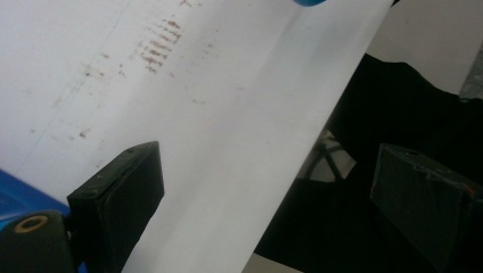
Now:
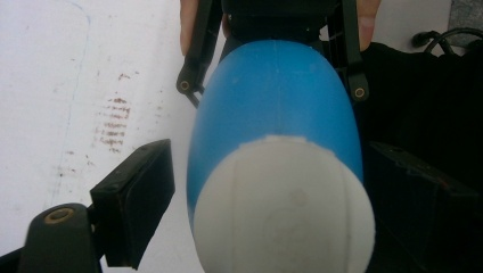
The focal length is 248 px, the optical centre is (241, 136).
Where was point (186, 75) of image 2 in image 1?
moved
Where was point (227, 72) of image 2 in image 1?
moved
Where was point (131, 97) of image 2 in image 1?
[186, 25]
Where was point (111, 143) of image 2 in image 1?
[150, 61]
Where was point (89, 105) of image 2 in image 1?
[142, 17]
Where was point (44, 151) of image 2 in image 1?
[79, 45]
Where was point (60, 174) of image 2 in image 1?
[87, 73]
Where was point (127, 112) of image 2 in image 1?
[177, 37]
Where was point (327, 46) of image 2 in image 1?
moved
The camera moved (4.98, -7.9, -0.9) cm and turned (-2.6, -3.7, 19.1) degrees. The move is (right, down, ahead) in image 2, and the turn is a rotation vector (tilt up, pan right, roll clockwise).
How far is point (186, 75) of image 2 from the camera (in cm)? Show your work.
In image 1: it moved, so can't triangulate
Depth ~ 12.5 cm
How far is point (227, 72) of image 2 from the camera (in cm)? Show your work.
In image 1: it moved, so can't triangulate
Depth ~ 8.4 cm
